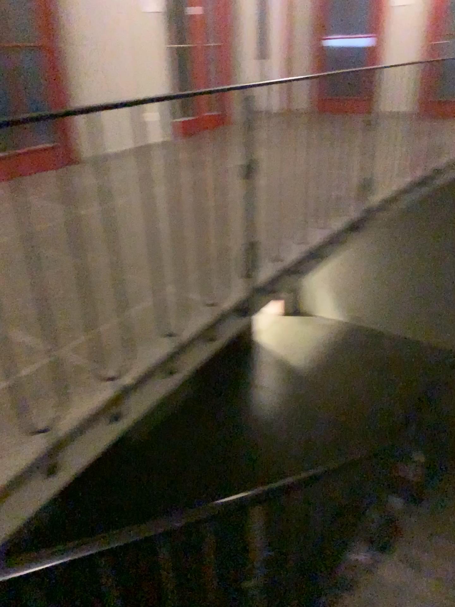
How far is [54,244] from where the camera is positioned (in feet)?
10.2

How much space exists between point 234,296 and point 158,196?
6.10 feet

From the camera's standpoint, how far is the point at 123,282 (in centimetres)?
253

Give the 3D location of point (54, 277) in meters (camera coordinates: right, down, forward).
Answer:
(-0.90, -0.10, 2.62)

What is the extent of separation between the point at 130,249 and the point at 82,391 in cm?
131

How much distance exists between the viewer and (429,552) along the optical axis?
10.5 feet

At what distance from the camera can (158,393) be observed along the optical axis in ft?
5.59

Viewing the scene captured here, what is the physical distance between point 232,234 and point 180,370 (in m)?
1.48

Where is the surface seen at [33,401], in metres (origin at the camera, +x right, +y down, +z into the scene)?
(-0.64, 0.34, 1.65)

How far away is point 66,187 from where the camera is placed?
447 centimetres

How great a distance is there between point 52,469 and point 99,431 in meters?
0.20

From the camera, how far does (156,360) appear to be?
188 centimetres

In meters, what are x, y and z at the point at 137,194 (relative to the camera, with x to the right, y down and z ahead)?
(-0.72, -0.83, 4.07)

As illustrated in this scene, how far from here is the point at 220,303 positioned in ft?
7.64

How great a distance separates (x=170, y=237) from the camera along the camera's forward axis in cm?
311

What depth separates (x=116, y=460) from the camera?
1.69 metres

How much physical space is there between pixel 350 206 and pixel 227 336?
2057 millimetres
